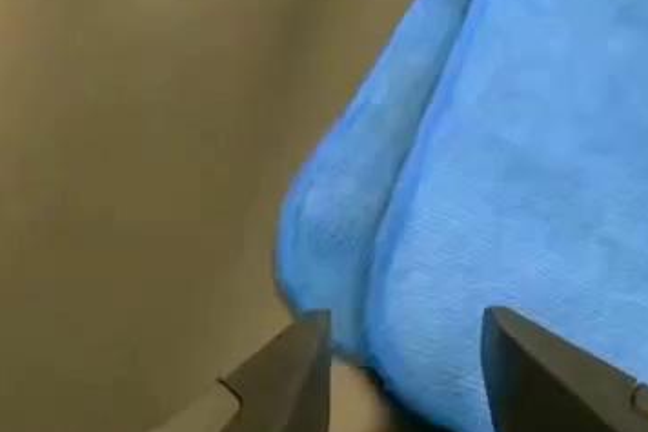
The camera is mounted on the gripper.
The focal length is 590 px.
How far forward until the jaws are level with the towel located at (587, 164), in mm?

About 53 millimeters.

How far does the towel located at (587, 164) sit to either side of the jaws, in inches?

2.0 inches to the right.

